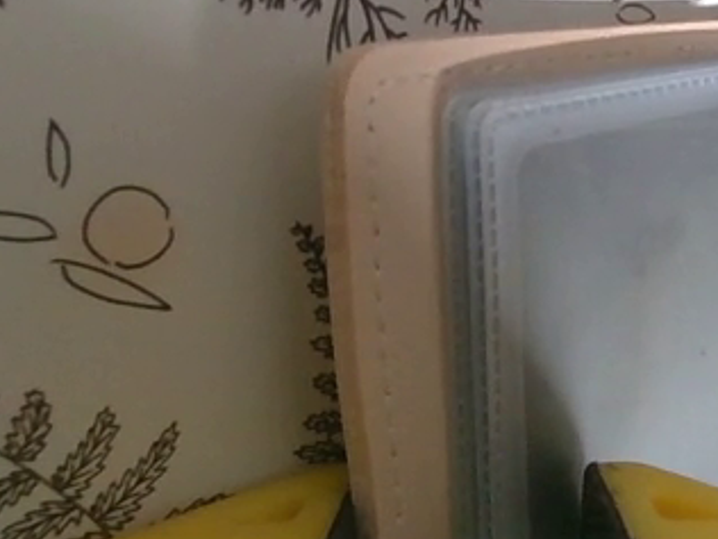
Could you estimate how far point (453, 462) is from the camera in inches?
3.48

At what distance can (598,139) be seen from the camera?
8.9cm

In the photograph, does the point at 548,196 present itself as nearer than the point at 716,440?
Yes

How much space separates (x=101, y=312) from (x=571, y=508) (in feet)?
0.181

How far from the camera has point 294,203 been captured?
84 mm

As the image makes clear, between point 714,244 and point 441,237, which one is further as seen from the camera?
point 714,244

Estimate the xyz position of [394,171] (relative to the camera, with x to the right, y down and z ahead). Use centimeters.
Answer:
(0.3, -0.9, 7.8)

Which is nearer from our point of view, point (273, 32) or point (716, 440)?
point (273, 32)

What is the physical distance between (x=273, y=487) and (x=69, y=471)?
0.060ft

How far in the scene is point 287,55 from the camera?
0.080 meters

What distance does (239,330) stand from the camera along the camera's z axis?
0.278ft

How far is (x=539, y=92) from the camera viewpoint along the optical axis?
8.2 centimetres

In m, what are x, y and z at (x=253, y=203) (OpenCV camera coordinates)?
(-0.009, -0.006, 0.082)

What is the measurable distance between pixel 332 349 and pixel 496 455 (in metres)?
0.020

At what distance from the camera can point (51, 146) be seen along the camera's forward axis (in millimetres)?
72

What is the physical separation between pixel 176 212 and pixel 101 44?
0.015 metres

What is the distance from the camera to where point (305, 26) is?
80 millimetres

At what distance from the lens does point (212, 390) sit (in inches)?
3.35

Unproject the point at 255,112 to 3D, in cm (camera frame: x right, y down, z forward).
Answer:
(-0.9, -1.4, 8.0)

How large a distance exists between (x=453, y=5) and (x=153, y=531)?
2.20 inches

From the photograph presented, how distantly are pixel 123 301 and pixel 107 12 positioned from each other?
2.4 cm
